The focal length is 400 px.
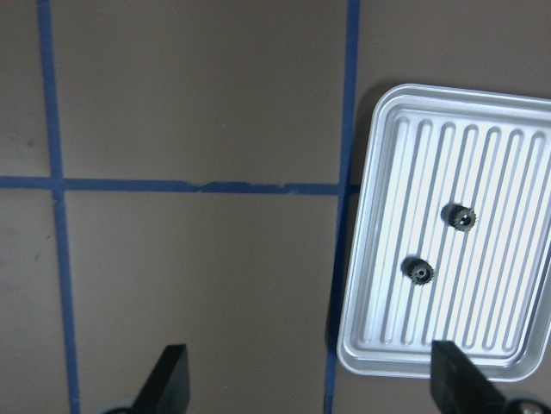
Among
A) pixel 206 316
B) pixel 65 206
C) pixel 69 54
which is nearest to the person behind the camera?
pixel 69 54

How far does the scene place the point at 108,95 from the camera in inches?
12.60

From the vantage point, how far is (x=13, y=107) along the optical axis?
1.045 feet

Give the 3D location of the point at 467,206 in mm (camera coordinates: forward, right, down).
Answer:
(352, 168, 0)

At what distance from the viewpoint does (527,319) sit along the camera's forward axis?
14.95 inches

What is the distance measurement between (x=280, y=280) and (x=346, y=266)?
0.061 metres

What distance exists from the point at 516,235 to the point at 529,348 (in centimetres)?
11.7

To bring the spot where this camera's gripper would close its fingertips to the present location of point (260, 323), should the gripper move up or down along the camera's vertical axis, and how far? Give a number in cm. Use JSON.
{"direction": "down", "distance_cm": 5.0}

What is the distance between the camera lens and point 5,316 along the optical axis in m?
0.357

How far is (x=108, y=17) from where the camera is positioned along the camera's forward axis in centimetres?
30.8

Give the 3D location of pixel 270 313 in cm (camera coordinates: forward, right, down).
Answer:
(36.8, -0.6, 9.8)

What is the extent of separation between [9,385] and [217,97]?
33.0 centimetres

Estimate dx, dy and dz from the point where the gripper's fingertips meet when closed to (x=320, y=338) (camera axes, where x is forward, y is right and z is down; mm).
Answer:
(216, 29, 66)

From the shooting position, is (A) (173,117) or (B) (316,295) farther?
(B) (316,295)

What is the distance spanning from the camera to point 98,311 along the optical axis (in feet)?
1.181

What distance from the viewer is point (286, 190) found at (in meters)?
0.344

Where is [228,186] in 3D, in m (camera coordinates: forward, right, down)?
(0.341, -0.041, -0.017)

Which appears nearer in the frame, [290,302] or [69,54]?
[69,54]

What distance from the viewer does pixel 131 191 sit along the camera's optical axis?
0.338 meters

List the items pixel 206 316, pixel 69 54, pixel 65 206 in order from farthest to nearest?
pixel 206 316 > pixel 65 206 > pixel 69 54

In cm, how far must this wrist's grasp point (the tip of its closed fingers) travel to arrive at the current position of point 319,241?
19.8

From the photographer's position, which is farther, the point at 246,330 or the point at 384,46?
the point at 246,330

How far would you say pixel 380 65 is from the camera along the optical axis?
1.065 ft

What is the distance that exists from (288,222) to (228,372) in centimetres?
15.6

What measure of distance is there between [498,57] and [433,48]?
5.6 cm

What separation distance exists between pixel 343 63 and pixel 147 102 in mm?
161

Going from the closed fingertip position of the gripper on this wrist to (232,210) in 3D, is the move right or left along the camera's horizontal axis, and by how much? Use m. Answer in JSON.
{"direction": "left", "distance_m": 0.050}
